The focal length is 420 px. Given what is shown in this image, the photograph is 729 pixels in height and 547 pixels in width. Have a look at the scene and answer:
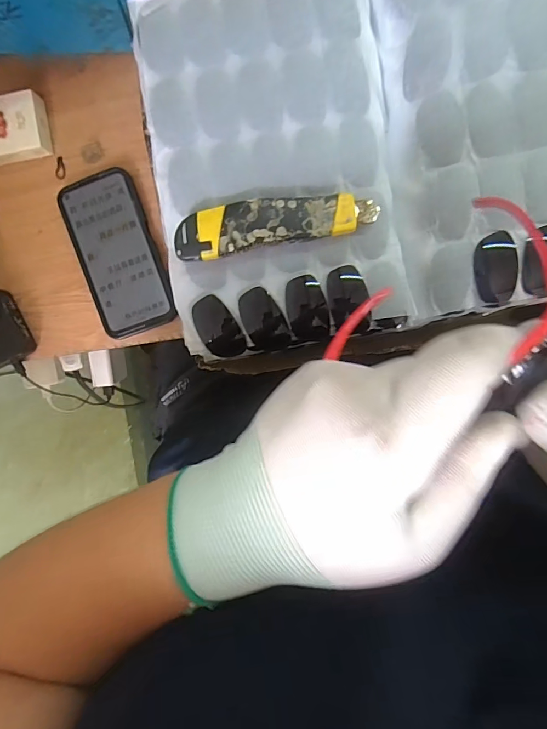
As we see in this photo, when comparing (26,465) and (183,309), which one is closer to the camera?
(183,309)

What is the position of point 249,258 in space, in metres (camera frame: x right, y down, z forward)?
(-0.020, -0.087, 0.349)

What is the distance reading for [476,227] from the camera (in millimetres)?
340

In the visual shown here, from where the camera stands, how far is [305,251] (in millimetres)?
345

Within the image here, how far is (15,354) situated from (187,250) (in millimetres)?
275

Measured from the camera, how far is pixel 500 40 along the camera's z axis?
32.0 centimetres

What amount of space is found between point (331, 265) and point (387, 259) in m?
0.046

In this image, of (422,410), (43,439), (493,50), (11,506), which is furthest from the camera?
(43,439)

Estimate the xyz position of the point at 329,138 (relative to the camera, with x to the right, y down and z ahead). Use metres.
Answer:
(0.045, -0.183, 0.342)

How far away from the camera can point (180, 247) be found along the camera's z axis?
0.332m

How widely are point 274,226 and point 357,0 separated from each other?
184 mm

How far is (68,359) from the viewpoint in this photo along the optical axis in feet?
1.819

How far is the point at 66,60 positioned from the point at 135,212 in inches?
7.02

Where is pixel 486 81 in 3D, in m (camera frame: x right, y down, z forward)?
(0.164, -0.217, 0.325)

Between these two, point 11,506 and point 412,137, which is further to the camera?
point 11,506

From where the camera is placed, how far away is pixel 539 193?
333 millimetres

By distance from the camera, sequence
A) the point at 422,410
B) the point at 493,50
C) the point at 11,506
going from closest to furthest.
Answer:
the point at 422,410 < the point at 493,50 < the point at 11,506

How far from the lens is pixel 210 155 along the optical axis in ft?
1.141

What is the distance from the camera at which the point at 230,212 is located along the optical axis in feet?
1.079

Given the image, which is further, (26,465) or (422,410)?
(26,465)

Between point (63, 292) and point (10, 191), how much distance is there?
0.119m

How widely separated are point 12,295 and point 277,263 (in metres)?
0.312

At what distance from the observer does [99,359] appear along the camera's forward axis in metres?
0.549
